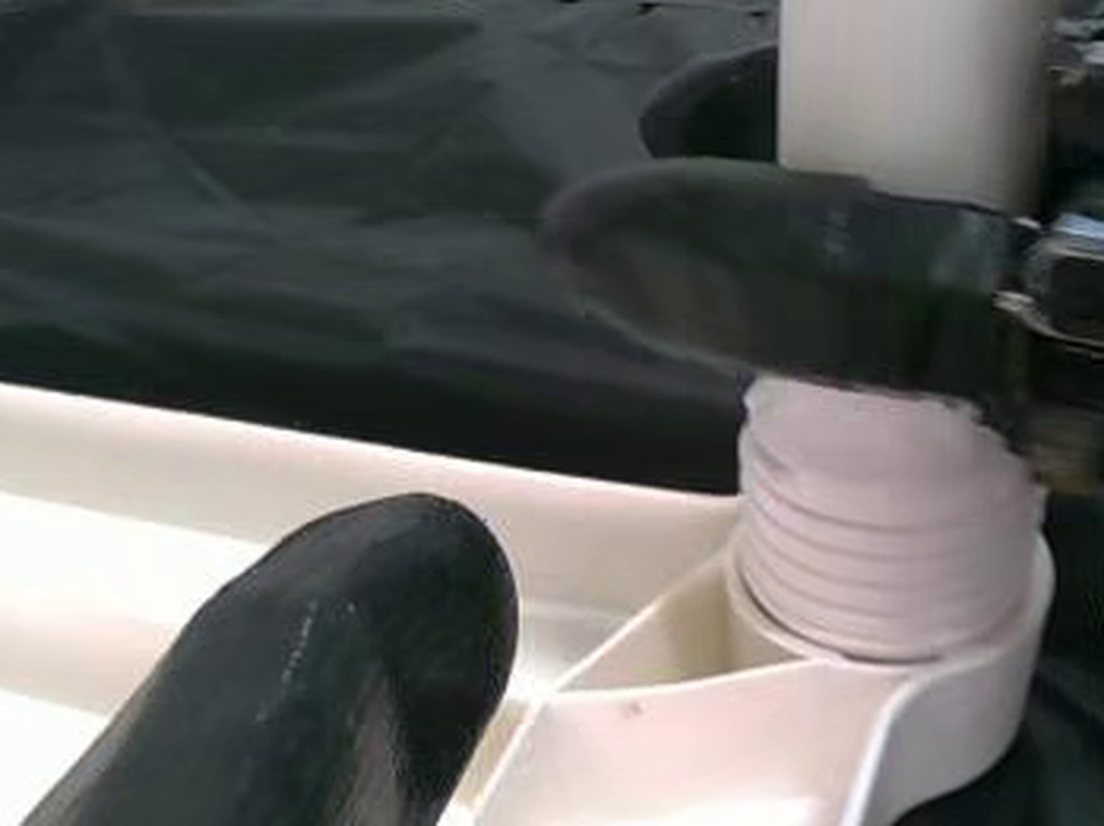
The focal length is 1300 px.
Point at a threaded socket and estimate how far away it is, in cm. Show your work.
Pixel: (893, 549)
Endpoints: (739, 508), (1043, 548)
Apparent size = sqrt((1043 - 739)^2 + (548 - 508)^2) = 307 px
Physical size: about 5.0 cm
Depth = focal length * physical size / apparent size = 1300 * 5.0 / 307 = 21.2 cm
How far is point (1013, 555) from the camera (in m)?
0.203
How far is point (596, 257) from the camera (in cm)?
17.0
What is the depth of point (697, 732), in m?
0.202
